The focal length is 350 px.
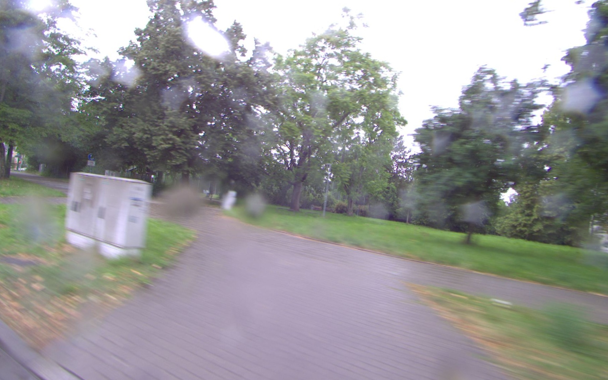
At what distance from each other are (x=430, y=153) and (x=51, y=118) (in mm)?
21047

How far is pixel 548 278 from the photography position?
25.7 ft

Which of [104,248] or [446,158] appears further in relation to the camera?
[446,158]

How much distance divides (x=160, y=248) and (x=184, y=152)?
51.3 ft

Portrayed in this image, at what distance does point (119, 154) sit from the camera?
2285cm

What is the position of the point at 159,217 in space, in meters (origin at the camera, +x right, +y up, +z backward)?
(-5.11, -0.93, -12.33)

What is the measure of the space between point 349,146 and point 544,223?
2272 cm

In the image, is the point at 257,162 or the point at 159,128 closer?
the point at 159,128

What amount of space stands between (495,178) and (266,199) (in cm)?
3507

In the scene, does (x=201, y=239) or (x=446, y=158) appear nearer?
(x=201, y=239)

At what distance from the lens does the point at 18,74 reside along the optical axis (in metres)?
20.0

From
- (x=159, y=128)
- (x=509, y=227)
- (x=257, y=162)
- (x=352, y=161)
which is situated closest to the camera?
(x=159, y=128)

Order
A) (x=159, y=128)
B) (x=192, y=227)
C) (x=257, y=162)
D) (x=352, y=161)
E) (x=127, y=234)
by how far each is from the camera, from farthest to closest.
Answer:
(x=352, y=161) → (x=257, y=162) → (x=159, y=128) → (x=192, y=227) → (x=127, y=234)

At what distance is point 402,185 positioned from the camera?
215 ft

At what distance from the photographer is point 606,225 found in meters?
21.0

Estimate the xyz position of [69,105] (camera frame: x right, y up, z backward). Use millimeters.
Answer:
(-15457, 5368, -23144)

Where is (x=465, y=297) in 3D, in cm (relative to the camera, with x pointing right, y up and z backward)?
(261, -167, -567)

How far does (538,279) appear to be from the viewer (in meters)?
7.66

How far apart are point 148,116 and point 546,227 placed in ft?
128

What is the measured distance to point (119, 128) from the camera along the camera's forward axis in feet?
72.1

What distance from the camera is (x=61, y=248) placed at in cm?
637

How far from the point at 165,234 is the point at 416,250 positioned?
250 inches

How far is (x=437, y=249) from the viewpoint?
35.4 feet
